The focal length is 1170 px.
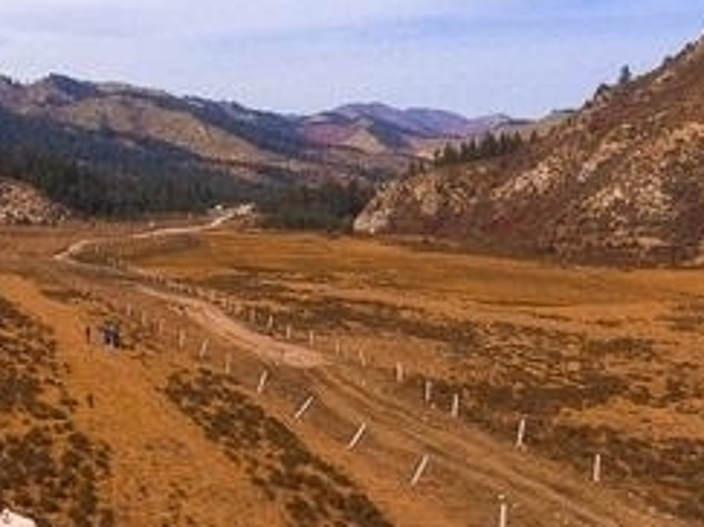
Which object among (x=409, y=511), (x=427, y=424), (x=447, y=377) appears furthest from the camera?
(x=447, y=377)

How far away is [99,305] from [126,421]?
3446cm

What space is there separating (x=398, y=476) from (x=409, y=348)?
2682 centimetres

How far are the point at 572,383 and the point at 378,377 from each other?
9.67 meters

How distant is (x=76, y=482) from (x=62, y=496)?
1350 millimetres

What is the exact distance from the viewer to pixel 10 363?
158 feet

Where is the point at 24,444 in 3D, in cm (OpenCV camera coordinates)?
(-1048, 583, 3642)

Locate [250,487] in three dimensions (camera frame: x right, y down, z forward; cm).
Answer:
(-318, 694, 3607)

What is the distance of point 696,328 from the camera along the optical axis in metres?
82.6

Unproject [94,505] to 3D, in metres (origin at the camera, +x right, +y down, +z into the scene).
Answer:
(-7.27, 6.83, 32.33)

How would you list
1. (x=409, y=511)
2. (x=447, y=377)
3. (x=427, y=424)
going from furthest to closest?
(x=447, y=377) → (x=427, y=424) → (x=409, y=511)

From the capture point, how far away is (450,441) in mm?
45817

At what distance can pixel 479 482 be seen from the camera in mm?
40572

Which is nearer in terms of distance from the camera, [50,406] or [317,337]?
[50,406]

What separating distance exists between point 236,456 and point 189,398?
8041 mm

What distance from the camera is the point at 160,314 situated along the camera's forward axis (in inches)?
2915

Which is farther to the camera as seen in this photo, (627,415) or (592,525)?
(627,415)

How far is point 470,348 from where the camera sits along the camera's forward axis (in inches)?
2687

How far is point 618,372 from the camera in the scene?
208 feet

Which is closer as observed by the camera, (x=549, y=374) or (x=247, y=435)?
(x=247, y=435)

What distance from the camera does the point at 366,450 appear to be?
43.3m

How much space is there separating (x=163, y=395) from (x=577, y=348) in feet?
105

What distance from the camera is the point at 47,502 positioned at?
32.0 m
